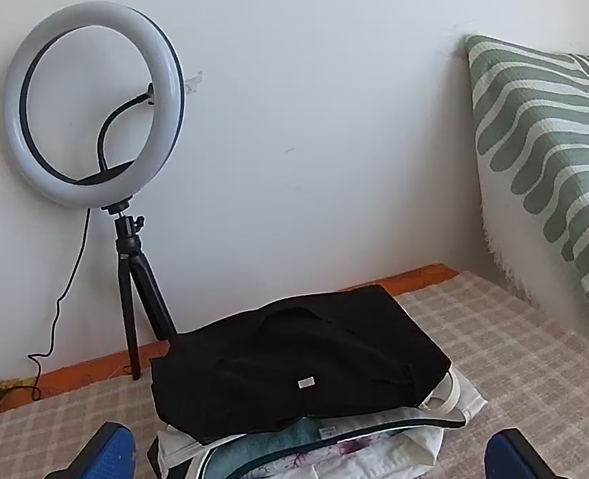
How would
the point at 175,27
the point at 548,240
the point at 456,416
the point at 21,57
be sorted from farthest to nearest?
the point at 548,240, the point at 175,27, the point at 21,57, the point at 456,416

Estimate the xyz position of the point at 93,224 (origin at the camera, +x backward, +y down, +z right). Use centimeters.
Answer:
(-54.2, -3.0, -27.8)

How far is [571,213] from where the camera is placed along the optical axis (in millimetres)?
558

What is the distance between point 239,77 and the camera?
0.573m

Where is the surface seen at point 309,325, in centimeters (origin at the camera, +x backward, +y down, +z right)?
(-41.1, 8.4, 1.5)

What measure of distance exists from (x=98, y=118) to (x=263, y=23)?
0.264 meters

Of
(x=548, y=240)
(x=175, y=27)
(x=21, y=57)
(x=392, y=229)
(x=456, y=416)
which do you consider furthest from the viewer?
(x=392, y=229)

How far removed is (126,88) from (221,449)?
44.9 cm

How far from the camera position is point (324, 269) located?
0.694 meters

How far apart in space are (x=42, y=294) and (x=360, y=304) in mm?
452

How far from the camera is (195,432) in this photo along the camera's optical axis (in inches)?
11.82

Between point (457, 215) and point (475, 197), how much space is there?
56 mm

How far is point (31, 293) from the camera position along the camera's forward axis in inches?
21.01

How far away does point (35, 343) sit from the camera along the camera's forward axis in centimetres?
55.0

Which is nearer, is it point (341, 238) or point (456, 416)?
point (456, 416)

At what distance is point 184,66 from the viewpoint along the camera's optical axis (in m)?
0.540

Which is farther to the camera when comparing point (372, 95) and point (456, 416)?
point (372, 95)

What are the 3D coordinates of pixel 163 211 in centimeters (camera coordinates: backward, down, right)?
(-58.6, -4.4, -18.6)

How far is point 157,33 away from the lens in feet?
1.320

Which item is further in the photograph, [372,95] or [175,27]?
[372,95]

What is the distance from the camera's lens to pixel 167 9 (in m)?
0.502

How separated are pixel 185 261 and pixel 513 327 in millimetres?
479

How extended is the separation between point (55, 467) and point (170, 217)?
0.369 meters
